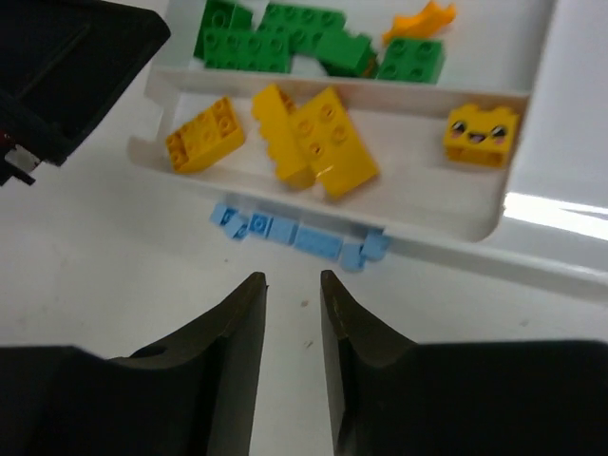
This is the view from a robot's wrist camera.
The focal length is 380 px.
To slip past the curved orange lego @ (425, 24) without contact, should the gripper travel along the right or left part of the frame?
Left.
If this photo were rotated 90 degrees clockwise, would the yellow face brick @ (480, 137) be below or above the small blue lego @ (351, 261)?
Below.
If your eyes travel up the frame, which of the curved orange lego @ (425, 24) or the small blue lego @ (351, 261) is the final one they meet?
The curved orange lego.
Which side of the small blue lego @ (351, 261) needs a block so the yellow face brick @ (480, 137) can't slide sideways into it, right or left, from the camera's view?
Right.
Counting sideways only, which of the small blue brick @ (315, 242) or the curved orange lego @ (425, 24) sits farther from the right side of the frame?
The small blue brick.
